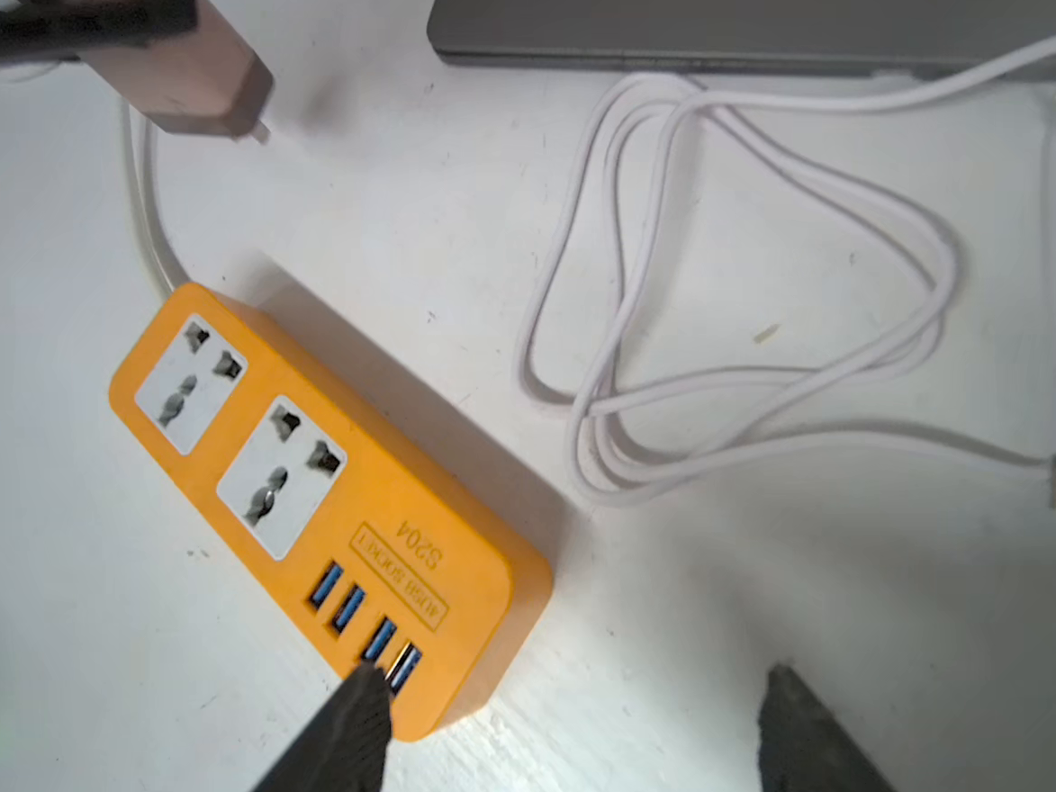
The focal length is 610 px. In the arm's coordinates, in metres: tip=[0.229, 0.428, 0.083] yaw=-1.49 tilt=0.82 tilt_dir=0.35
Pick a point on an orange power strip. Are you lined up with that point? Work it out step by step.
Orange power strip: at (397, 571)
Going straight down, the gripper lands at: (640, 645)
Error right in the image ≈ -0.057 m
Error up in the image ≈ 0.018 m
Image right, in the arm's axes = (cos(yaw), sin(yaw)) = (cos(-1.49), sin(-1.49)) = (0.081, -0.997)
Image up, in the arm's axes = (-sin(yaw), cos(yaw)) = (0.997, 0.081)
Move = error right × image right + error up × image up = -0.057 × (0.081, -0.997) + 0.018 × (0.997, 0.081) = (0.013, 0.058) m
New position = tip + move = (0.229, 0.428) + (0.013, 0.058) = (0.242, 0.486) m
Length of the move = √(0.013² + 0.058²) = 0.059 m
Lined up (within 0.02 m)? 0.059 ≥ 0.02, so no
